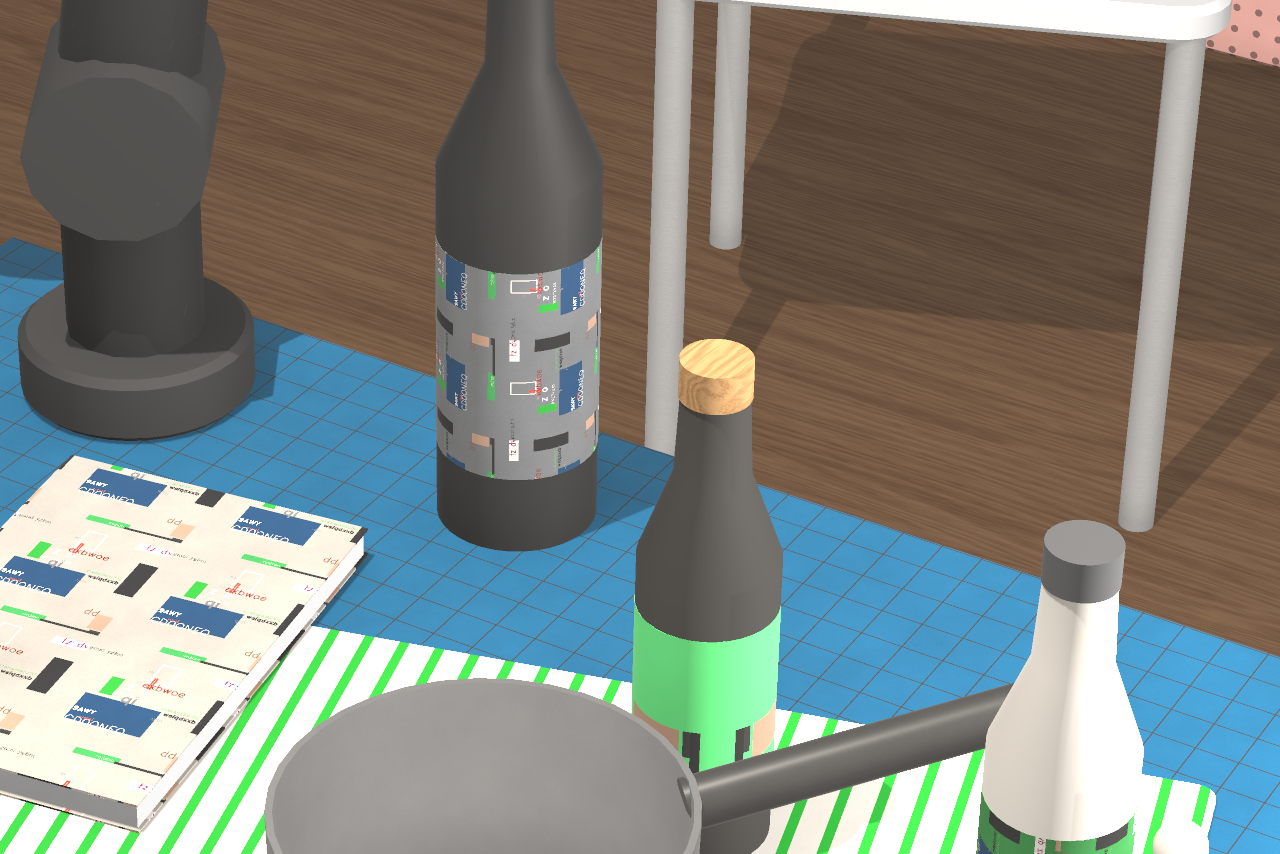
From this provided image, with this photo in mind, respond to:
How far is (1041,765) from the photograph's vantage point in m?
1.524

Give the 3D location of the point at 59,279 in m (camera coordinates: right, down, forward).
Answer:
(-0.300, -0.076, 2.101)

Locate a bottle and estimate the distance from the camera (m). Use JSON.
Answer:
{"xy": [711, 587], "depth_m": 1.627}

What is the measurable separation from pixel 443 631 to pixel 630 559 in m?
0.104

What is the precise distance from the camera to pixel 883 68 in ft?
12.684

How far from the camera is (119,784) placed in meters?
1.716

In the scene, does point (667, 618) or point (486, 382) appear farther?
point (486, 382)

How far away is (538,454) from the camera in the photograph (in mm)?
1872

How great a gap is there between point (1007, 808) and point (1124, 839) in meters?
0.048

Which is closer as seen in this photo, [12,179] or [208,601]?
[208,601]

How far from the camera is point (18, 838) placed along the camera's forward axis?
5.601ft

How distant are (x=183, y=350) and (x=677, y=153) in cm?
115.4

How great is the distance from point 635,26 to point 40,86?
2.053 metres

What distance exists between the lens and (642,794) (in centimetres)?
164.0

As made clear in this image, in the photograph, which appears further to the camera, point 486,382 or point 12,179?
point 12,179

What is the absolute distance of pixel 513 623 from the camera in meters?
1.851

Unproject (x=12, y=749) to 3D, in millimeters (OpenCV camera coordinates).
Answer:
(-268, 138, 1735)

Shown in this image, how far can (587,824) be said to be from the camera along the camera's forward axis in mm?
1670
